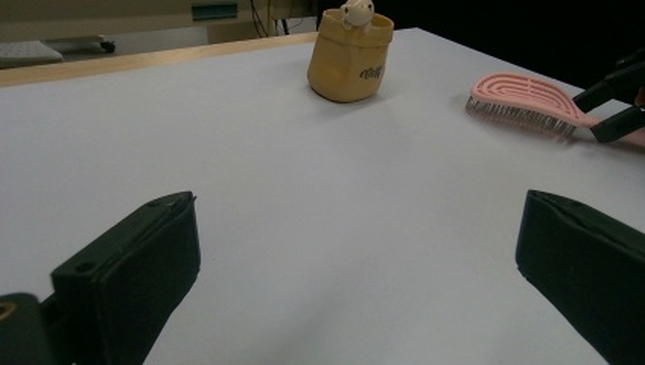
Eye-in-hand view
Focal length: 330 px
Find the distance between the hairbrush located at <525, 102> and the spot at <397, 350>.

Around 315 mm

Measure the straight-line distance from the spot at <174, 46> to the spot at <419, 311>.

Around 2228 mm

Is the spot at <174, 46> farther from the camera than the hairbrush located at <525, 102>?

Yes

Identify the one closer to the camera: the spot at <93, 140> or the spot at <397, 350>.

The spot at <397, 350>

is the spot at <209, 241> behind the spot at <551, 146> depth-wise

No

